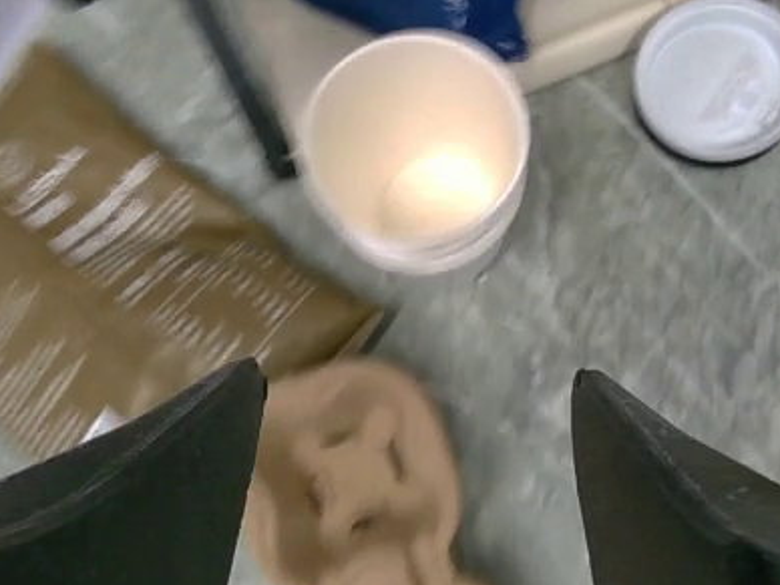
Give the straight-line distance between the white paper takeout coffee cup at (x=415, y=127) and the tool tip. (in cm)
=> 23.1
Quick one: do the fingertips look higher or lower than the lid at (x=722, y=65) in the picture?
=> lower
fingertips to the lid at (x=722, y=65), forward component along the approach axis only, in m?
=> 0.293
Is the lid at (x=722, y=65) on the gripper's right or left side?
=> right
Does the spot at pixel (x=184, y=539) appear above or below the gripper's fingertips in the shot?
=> below
